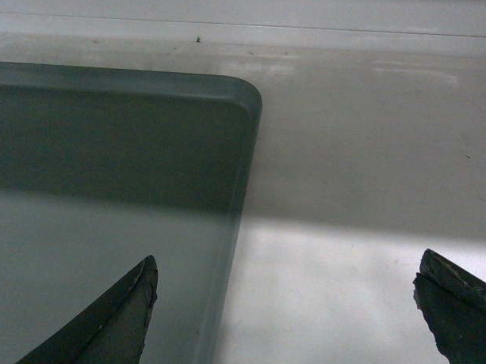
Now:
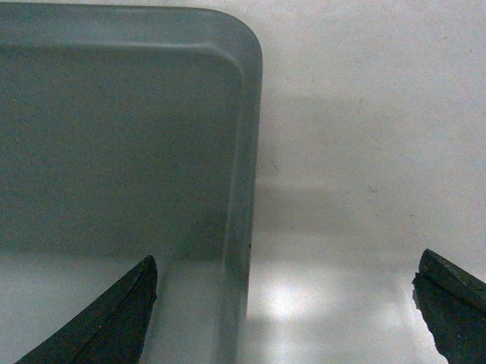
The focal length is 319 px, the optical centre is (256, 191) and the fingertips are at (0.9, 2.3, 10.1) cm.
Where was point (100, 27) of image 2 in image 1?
[165, 84]
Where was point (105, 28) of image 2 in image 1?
[168, 84]
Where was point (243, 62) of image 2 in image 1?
[250, 108]
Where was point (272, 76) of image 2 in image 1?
[268, 117]
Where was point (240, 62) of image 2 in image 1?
[249, 108]
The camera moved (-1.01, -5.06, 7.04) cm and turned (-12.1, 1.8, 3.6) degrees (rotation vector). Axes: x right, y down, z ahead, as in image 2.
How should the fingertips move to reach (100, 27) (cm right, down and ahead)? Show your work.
In image 1: (165, 84)
Lens distortion: small
Without the rotation = (165, 84) rotated by (12.1, -1.8, -3.6) degrees = (135, 8)
Parallax in x = 135 − 100 = 35 px
Pixels from centre = 135 − 256 = -121 px
Depth = (focal length × move right − pixels from centre × move ahead) ÷ parallax = (319 × (-1.01) − (-121) × 7.04) ÷ 35 = (-322.19 − (-851.84)) ÷ 35 = 529.65 ÷ 35 = 15.1 cm
Right of the camera = (x − centre x) × depth ÷ focal length = (100 − 256) × 15.1 ÷ 319 = -7.4 cm
Down from the camera = (y − centre y) × depth ÷ focal length = (27 − 191) × 15.1 ÷ 319 = -7.8 cm
From the fingertips = (right, down, depth) − fingertips = (-7.4, -7.8, 15.1) − (0.9, 2.3, 10.1) = (-8.3, -10.1, 5.0) cm
If I closed now, would that point be between the fingertips? no
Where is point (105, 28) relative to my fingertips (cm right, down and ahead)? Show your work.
In image 1: (168, 84)
Lens distortion: small
Without the rotation = (168, 84) rotated by (12.1, -1.8, -3.6) degrees = (138, 8)
Parallax in x = 138 − 105 = 33 px
Pixels from centre = 138 − 256 = -118 px
Depth = (focal length × move right − pixels from centre × move ahead) ÷ parallax = (319 × (-1.01) − (-118) × 7.04) ÷ 33 = (-322.19 − (-830.72)) ÷ 33 = 508.53 ÷ 33 = 15.4 cm
Right of the camera ≈ -7.4 cm
Down from the camera ≈ -8.0 cm
From the fingertips = (right, down, depth) − fingertips = (-7.4, -8.0, 15.4) − (0.9, 2.3, 10.1) = (-8.3, -10.3, 5.3) cm
If I closed now, would that point be between the fingertips? no
